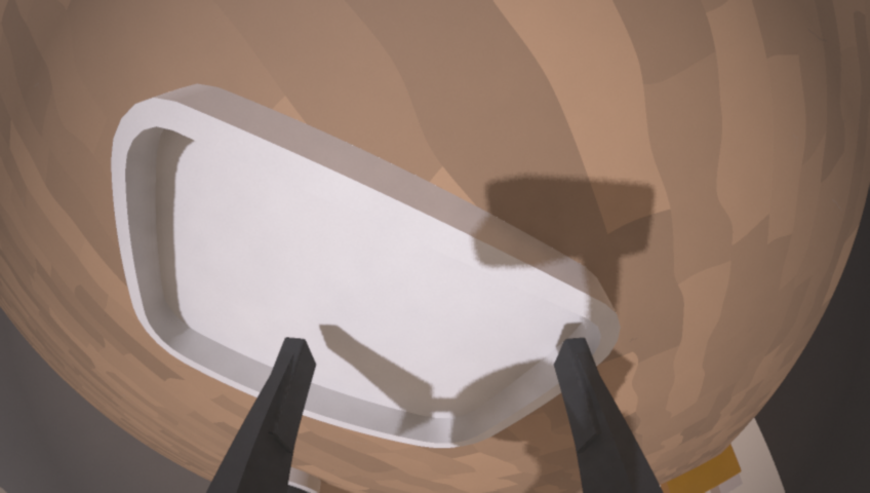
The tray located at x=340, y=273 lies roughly 1.7 inches from the fingertips.
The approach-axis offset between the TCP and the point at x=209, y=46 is 0.7 inches.
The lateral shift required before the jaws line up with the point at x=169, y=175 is 3.5 inches left.
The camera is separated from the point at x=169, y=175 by 3.1 inches.
